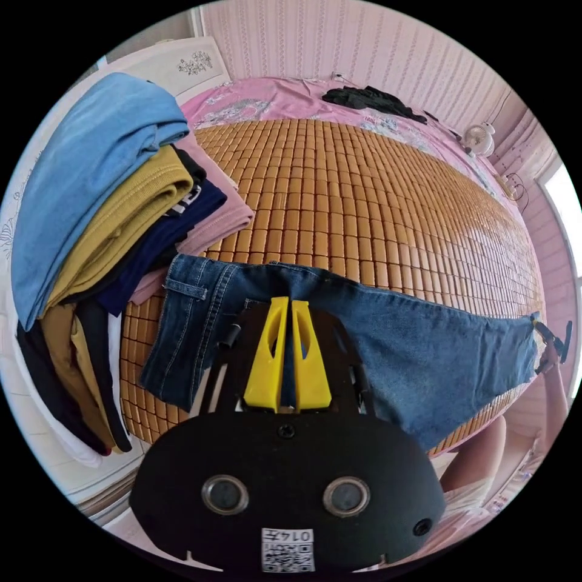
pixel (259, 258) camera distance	0.284 metres
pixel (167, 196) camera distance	0.147 metres
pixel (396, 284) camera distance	0.279 metres
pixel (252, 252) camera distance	0.288 metres
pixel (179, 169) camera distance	0.132 metres
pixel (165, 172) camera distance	0.120 metres
